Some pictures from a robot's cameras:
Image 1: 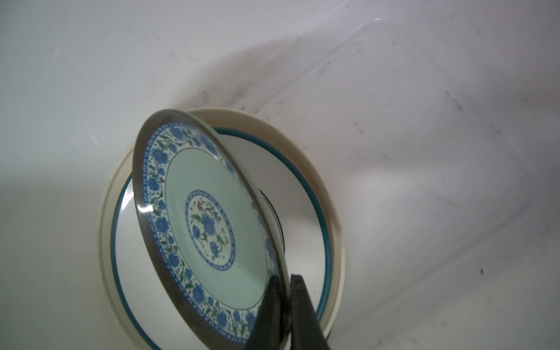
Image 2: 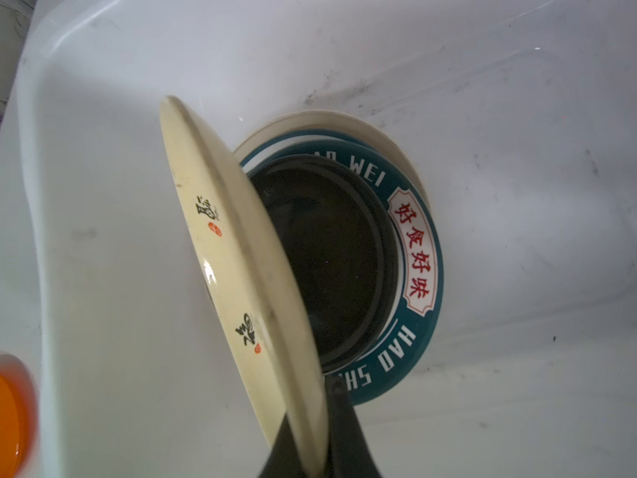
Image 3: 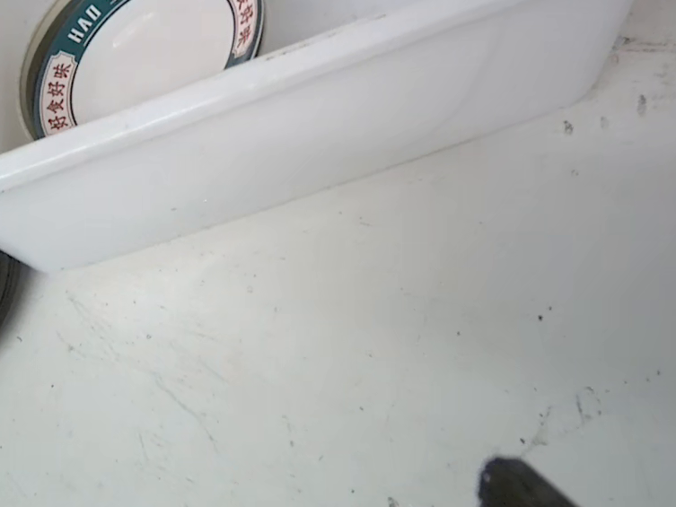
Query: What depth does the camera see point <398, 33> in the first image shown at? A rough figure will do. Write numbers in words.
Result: Seventeen centimetres
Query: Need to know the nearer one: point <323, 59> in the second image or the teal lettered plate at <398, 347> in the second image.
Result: The teal lettered plate at <398, 347> in the second image
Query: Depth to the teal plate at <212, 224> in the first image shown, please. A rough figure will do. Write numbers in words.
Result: Fourteen centimetres
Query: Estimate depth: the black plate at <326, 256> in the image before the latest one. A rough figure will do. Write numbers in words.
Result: Twenty centimetres
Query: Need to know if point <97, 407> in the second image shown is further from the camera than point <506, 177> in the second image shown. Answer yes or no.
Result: No
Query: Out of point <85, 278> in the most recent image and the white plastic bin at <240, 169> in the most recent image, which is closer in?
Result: The white plastic bin at <240, 169> in the most recent image
